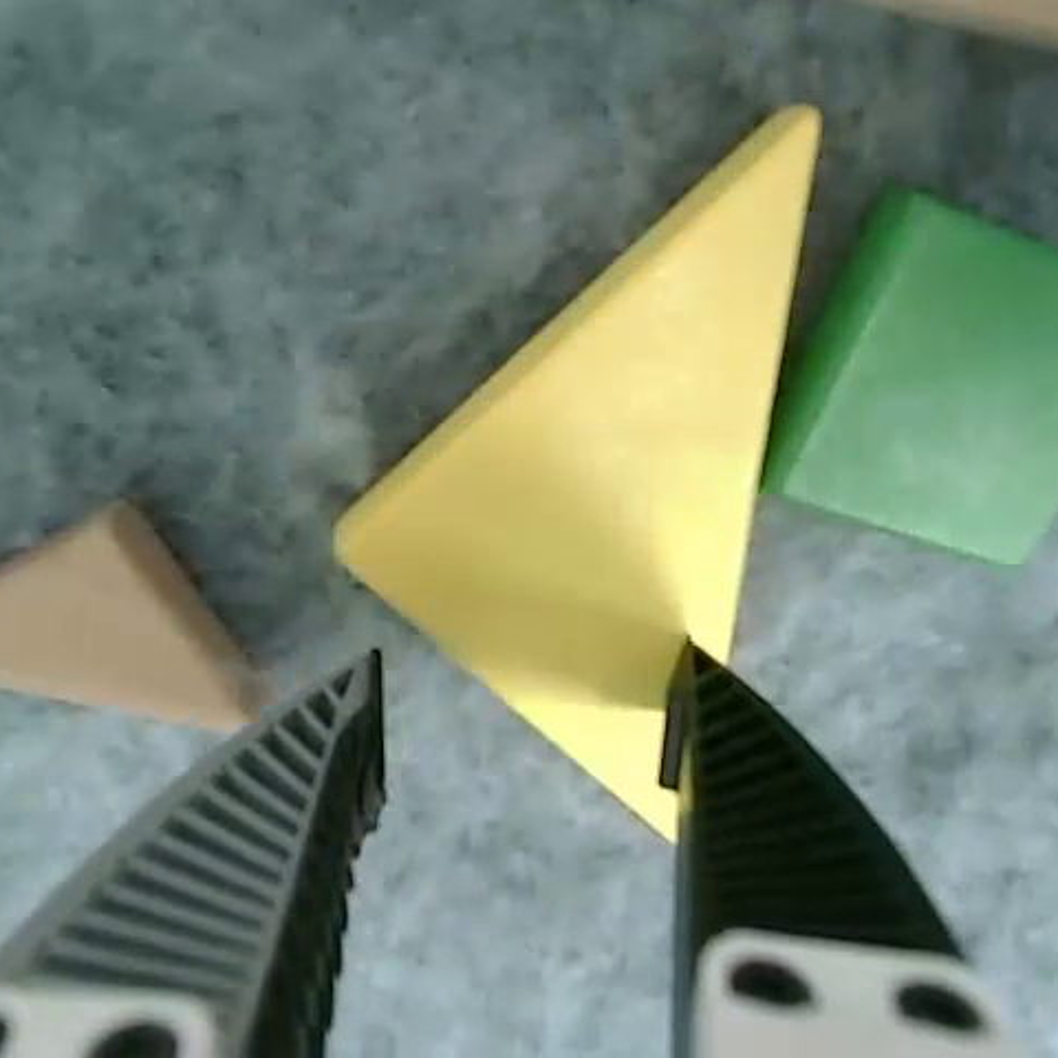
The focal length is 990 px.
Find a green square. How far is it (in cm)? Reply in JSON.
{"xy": [970, 364], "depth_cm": 12.1}
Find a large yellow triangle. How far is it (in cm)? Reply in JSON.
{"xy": [563, 527], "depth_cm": 12.5}
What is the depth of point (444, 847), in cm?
14.5
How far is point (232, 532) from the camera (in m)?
0.131
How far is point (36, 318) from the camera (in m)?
0.119
